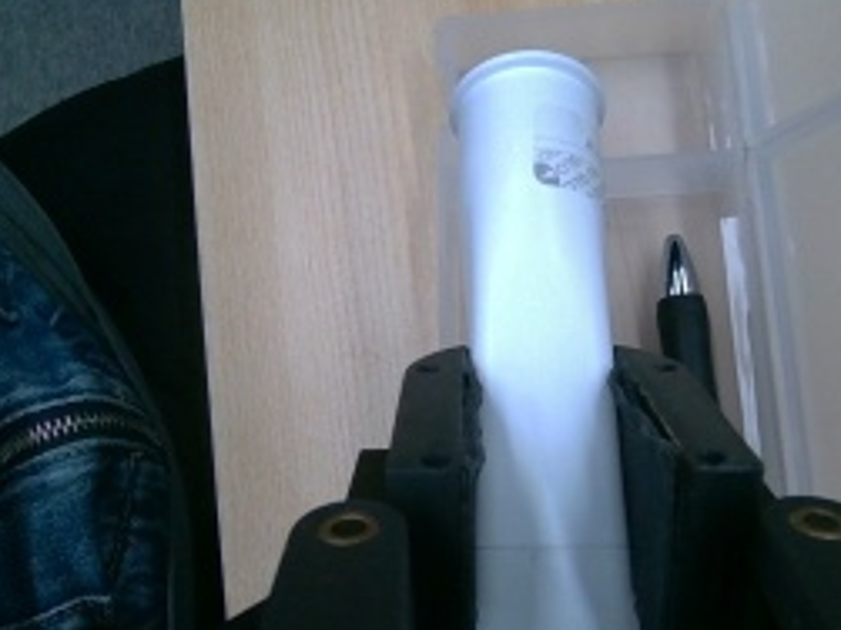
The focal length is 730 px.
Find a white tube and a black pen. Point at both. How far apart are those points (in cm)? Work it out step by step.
White tube: at (534, 289), depth ≈ 10.2 cm
Black pen: at (681, 309), depth ≈ 17.0 cm
Offset across the image ≈ 4.0 cm
Depth offset = 17.0 - 10.2 = 6.8 cm
Straight-line distance = √(offset across the image² + depth offset²) = √(4.0² + 6.8²) = 7.9 cm
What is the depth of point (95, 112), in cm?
31.2
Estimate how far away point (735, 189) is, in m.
0.186
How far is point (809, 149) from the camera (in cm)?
18.7
